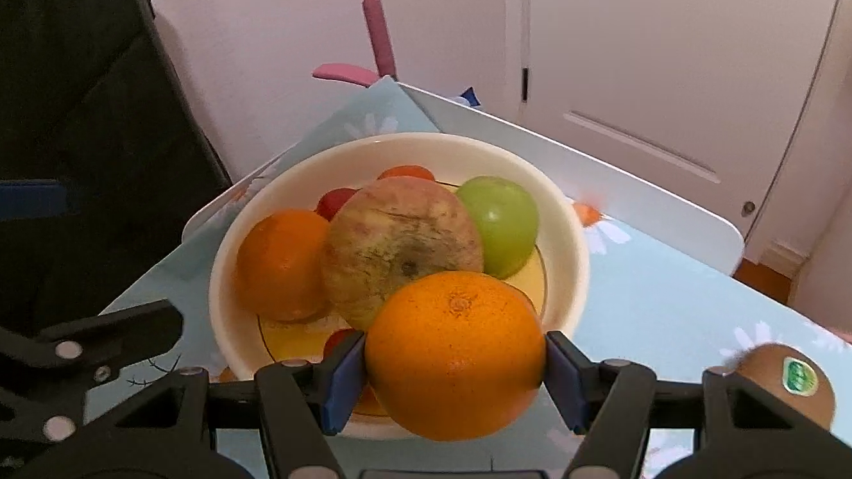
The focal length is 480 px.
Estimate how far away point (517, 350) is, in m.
0.120
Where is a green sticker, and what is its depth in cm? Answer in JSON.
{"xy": [799, 381], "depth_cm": 16.9}
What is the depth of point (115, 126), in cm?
43.2
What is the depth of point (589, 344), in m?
0.236
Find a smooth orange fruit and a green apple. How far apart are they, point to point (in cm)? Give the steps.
Smooth orange fruit: pixel (457, 343), depth ≈ 11.7 cm
Green apple: pixel (503, 213), depth ≈ 23.8 cm
Gap across the image ≈ 4.4 cm
Depth gap = 23.8 − 11.7 = 12.1 cm
Total distance = √(gap across the image² + depth gap²) = √(4.4² + 12.1²) = 12.9 cm
